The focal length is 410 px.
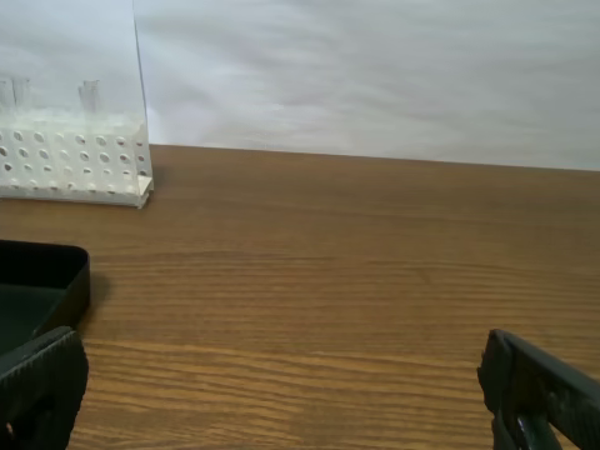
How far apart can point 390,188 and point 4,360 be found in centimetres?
50.9

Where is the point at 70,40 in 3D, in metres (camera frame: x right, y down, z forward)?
(-0.309, -0.248, 0.536)

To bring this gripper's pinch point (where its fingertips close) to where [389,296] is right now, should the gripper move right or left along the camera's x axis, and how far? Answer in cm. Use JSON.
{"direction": "right", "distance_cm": 8.3}

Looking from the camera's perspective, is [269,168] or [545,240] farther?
[269,168]

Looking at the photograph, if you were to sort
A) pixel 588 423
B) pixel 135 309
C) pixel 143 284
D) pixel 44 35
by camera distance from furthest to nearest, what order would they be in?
pixel 44 35 → pixel 143 284 → pixel 135 309 → pixel 588 423

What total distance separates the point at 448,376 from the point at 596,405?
25.3cm

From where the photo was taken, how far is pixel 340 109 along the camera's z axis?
591 mm

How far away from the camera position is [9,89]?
22.20 inches

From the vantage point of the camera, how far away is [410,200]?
1.714 ft

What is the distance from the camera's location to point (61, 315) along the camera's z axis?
0.28m

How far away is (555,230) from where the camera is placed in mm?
487

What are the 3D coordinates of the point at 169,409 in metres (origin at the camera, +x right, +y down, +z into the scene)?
(-0.084, 0.119, 0.258)

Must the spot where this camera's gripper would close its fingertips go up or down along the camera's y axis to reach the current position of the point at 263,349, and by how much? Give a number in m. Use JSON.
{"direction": "down", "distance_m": 0.062}

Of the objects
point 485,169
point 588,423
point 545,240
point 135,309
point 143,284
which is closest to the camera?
point 588,423

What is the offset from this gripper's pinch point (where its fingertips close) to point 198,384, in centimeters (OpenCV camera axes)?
(-6.6, 7.8, 17.7)

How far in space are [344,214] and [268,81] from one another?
0.747 ft

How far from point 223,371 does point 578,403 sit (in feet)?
0.82

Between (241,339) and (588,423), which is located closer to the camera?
(588,423)

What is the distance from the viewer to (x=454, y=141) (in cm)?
61.9

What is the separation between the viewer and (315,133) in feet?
2.00

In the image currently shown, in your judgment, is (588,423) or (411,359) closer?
(588,423)

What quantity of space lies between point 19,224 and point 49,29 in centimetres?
28.5

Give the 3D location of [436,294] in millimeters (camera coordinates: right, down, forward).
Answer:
(124, 63, 375)

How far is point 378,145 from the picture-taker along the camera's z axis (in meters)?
0.62

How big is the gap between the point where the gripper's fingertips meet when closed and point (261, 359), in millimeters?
211

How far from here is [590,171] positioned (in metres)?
0.65

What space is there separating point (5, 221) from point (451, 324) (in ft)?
1.49
